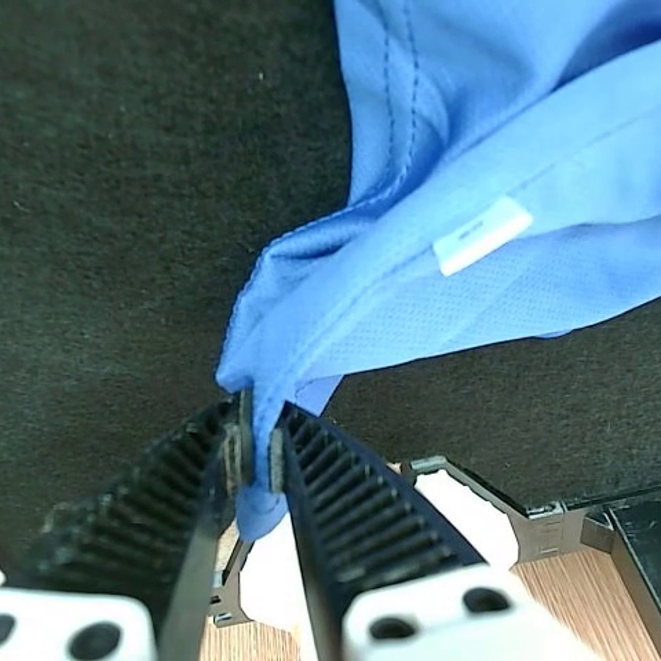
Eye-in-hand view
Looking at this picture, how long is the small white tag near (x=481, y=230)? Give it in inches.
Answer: 0.9 in
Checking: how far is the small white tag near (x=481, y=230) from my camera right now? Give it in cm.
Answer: 13.8 cm
